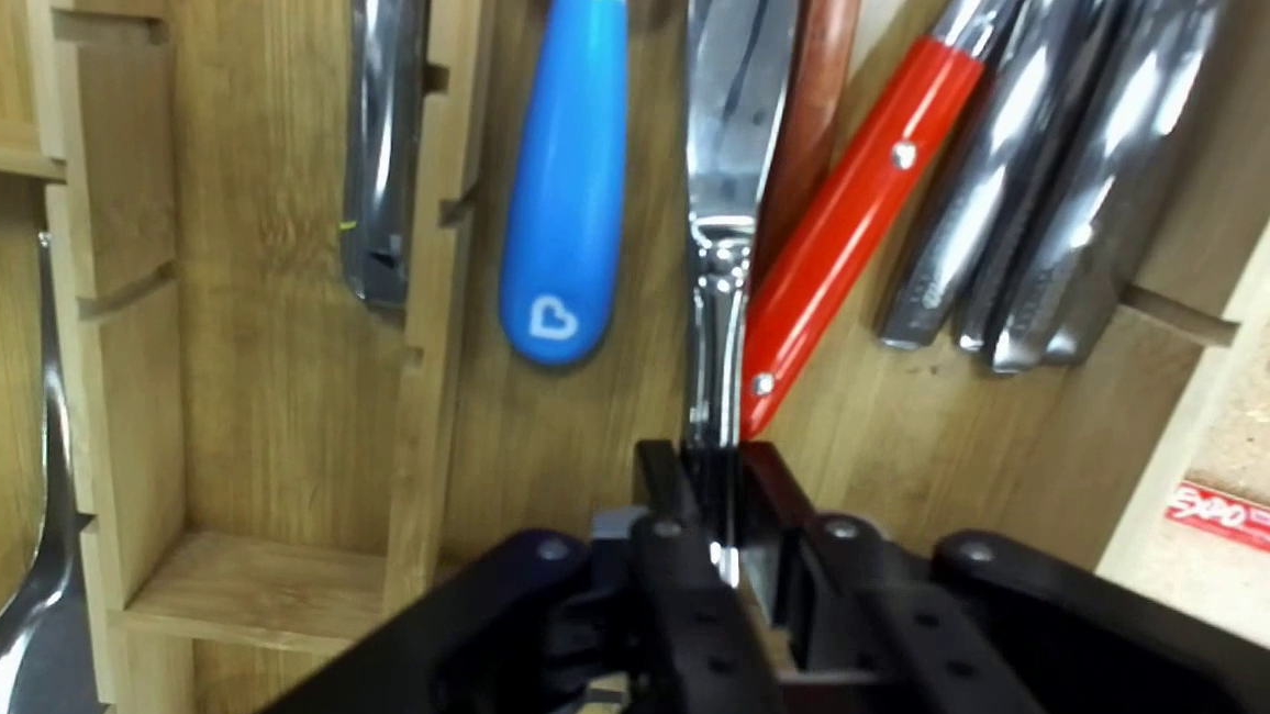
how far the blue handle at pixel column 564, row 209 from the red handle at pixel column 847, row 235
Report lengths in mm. 55 mm
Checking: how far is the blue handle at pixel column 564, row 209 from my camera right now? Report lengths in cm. 15.6 cm
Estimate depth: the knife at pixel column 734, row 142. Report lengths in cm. 14.9 cm
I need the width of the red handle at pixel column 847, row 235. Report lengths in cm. 1.5 cm
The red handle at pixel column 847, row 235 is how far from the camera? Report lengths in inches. 6.2 in
